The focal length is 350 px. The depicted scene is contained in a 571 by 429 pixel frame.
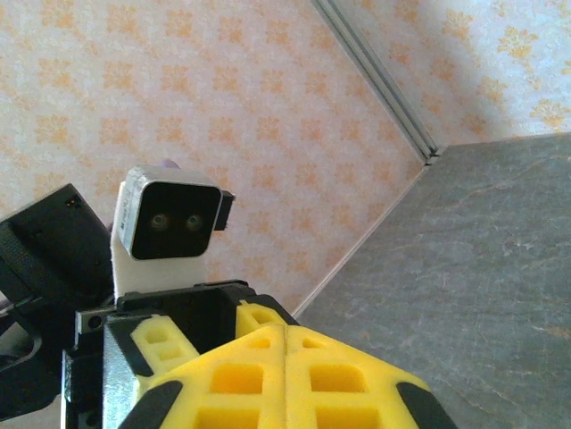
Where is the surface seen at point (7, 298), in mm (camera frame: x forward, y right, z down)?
(210, -171, 52)

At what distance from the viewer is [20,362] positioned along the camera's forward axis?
216 mm

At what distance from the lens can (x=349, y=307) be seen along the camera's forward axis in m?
0.581

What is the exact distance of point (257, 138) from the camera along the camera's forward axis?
69.9 cm

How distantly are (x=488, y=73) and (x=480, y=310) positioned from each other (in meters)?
0.392

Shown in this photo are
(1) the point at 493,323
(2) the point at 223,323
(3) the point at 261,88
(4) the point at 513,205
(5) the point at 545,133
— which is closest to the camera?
(2) the point at 223,323

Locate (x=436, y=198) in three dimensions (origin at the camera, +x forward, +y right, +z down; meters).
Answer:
(0.638, 0.271, -0.023)

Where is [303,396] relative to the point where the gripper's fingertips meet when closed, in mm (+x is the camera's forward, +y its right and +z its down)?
(-34, 2, -4)

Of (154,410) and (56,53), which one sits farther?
(56,53)

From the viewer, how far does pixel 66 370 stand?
154mm

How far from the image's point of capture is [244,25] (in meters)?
0.665

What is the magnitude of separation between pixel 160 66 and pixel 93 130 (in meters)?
0.164

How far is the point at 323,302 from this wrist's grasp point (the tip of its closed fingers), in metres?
0.568

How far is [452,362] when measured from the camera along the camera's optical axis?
390 mm

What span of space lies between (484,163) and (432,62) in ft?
0.683

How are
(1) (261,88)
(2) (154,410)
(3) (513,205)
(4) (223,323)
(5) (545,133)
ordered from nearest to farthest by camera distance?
1. (2) (154,410)
2. (4) (223,323)
3. (3) (513,205)
4. (5) (545,133)
5. (1) (261,88)

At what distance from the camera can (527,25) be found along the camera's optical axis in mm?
473

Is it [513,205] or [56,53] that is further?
[56,53]

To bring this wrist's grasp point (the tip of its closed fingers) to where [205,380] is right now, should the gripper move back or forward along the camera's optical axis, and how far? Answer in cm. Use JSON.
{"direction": "back", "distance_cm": 2.8}

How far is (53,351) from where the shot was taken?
0.725ft

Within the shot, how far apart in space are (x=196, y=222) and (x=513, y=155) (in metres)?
0.590

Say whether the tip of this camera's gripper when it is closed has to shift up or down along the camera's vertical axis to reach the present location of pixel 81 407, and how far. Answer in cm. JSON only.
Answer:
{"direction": "down", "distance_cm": 5.2}

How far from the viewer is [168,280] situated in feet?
0.576

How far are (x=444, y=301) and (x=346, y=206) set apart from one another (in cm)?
36.0

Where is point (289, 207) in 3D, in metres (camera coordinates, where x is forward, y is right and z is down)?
(0.740, 0.001, -0.008)

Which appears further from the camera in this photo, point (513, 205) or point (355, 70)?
point (355, 70)

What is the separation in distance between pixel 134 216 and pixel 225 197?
0.160 feet
